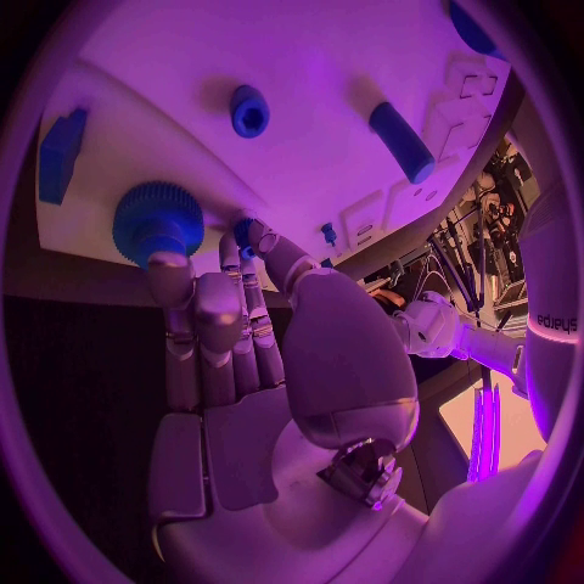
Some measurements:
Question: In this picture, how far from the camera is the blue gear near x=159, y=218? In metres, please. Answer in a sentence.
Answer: In this image, the depth of the blue gear near x=159, y=218 is roughly 0.070 meters.

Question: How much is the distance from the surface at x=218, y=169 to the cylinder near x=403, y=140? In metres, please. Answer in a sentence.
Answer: The actual distance between the surface at x=218, y=169 and the cylinder near x=403, y=140 is close to 0.096 meters.

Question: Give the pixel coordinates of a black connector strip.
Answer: I can't spot any black connector strip.

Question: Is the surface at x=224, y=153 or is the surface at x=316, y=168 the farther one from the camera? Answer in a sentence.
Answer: Comparing how far the surface at x=224, y=153 and the surface at x=316, y=168 are from the camera, the farther is the surface at x=316, y=168.

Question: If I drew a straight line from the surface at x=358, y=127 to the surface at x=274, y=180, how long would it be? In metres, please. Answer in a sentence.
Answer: The estimated distance from the surface at x=274, y=180 to the surface at x=358, y=127 is 0.056 meters.

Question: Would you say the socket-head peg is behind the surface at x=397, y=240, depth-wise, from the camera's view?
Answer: No.

